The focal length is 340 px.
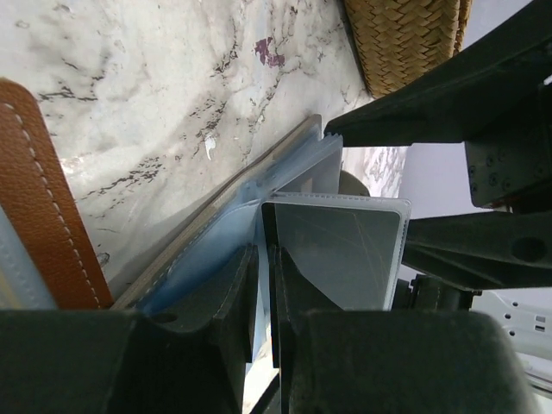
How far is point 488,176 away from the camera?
0.542ft

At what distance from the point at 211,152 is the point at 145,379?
88 mm

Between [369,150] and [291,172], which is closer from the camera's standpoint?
[291,172]

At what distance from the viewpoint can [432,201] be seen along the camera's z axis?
27.54 inches

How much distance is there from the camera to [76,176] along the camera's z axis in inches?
3.01

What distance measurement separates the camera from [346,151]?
274mm

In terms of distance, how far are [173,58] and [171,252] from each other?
2.27 inches

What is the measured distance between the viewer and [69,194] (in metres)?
0.07

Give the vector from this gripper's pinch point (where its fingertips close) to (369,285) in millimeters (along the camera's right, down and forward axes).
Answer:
(47, 15, 2)

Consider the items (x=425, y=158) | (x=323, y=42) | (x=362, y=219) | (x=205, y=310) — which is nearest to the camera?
(x=205, y=310)

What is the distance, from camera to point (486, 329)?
0.03m

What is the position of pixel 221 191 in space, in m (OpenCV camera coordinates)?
(-0.022, -0.007, 0.129)

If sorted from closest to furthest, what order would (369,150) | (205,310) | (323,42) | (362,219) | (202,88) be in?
1. (205,310)
2. (202,88)
3. (362,219)
4. (323,42)
5. (369,150)

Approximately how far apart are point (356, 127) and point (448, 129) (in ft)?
0.15

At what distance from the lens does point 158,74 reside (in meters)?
0.09

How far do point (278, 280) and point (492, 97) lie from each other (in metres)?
0.12

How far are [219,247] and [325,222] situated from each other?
45mm

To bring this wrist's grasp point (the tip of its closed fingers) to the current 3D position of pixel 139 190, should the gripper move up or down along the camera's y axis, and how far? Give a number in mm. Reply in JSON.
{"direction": "up", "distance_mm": 25}

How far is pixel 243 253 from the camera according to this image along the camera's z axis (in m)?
0.13

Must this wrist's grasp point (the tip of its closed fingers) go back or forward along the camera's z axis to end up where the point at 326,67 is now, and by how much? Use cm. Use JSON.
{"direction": "forward", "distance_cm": 4.6}

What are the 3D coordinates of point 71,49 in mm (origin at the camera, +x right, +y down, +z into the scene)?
(-43, -33, 69)

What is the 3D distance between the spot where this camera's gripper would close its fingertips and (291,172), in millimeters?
38

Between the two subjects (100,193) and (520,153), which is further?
(520,153)

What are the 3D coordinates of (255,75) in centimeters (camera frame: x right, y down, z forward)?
(-0.9, -5.3, 13.2)

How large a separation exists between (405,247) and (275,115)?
89 mm

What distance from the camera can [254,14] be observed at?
12.2cm

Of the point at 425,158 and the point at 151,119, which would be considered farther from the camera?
the point at 425,158
